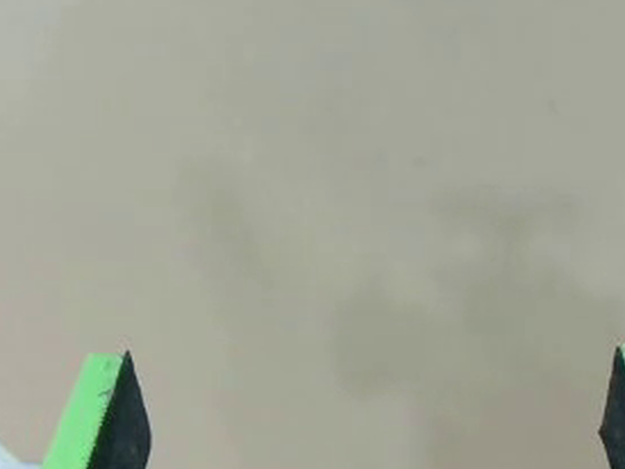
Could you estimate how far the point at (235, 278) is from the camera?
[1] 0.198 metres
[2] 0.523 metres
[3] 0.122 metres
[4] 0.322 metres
[2] 0.523 metres
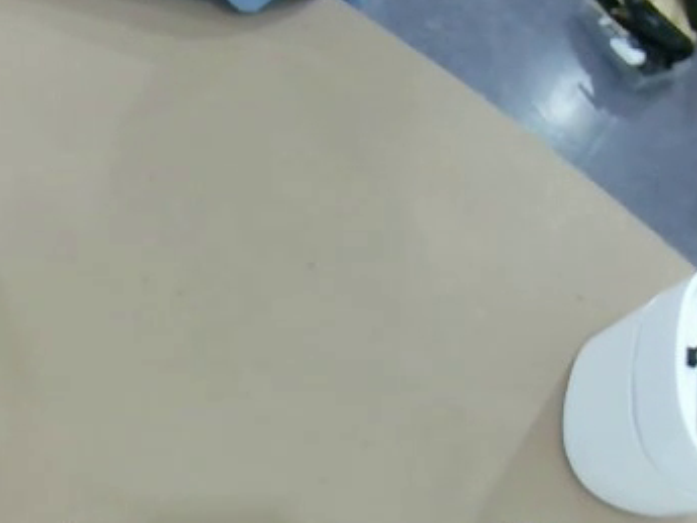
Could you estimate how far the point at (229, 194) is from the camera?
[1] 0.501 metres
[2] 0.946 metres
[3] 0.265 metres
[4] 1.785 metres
[1] 0.501 metres
